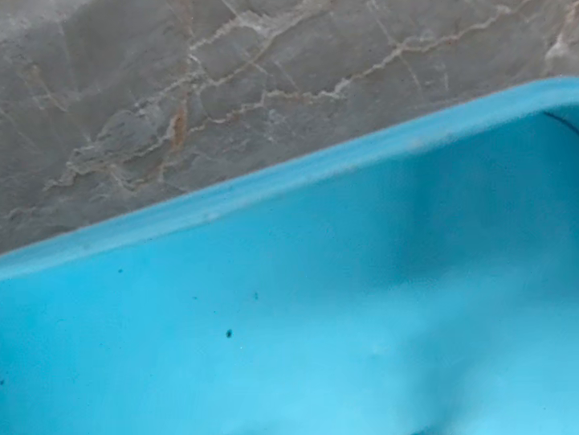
Prompt: How far does the surface at 515,174 sit from the surface at 401,307?
Response: 4.0cm

Prompt: How far does the surface at 193,349 sit from the surface at 471,39?
Response: 9.9cm

Prompt: How far does the surface at 479,67 sit from the surface at 570,386?
Response: 7.5cm

